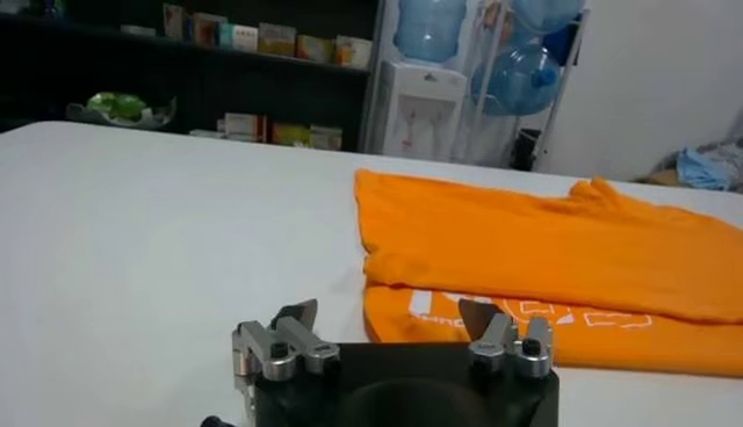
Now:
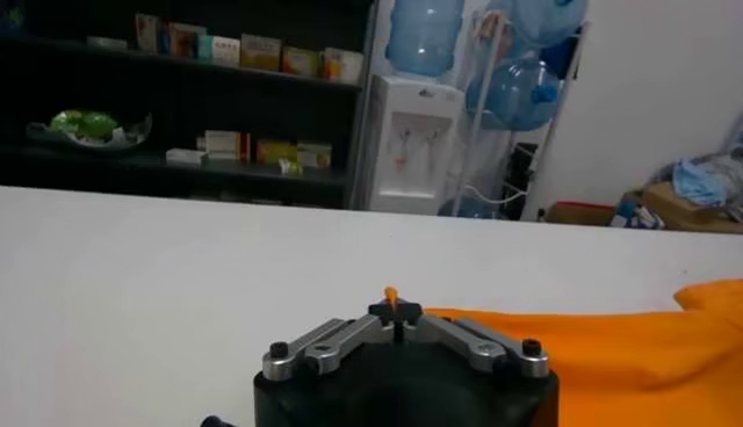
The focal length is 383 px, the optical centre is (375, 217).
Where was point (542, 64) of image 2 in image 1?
[544, 51]
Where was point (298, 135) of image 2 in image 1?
[311, 119]
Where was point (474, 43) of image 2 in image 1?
[478, 31]
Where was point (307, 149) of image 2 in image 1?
[319, 131]
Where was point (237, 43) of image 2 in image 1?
[255, 31]
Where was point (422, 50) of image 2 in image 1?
[428, 36]
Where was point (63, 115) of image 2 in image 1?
[98, 96]
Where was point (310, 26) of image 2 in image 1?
[324, 15]
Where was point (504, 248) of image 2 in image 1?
[478, 182]
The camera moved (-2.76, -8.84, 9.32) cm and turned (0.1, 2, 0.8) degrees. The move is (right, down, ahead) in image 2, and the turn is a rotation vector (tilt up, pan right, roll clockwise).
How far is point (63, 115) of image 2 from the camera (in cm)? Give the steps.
In image 1: (98, 96)
Lens distortion: small
Without the rotation = (98, 96) rotated by (-0.1, -2, -0.8) degrees = (76, 98)
Disparity in y = 98 - 115 = -17 px
Pixels from centre = 98 - 217 = -119 px
Depth = (focal length * move down - pixels from centre * move ahead) / disparity = (383 * (-8.84) - (-119) * 9.32) / (-17) = (-3385.72 - (-1109.08)) / (-17) = -2276.64 / (-17) = 133.9 cm
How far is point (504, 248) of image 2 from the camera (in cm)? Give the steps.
In image 1: (478, 182)
Lens distortion: small
Without the rotation = (478, 182) rotated by (-0.1, -2, -0.8) degrees = (463, 182)
Disparity in y = 182 - 248 = -66 px
Pixels from centre = 182 - 217 = -35 px
Depth = (focal length * move down - pixels from centre * move ahead) / disparity = (383 * (-8.84) - (-35) * 9.32) / (-66) = (-3385.72 - (-326.2)) / (-66) = -3059.52 / (-66) = 46.4 cm
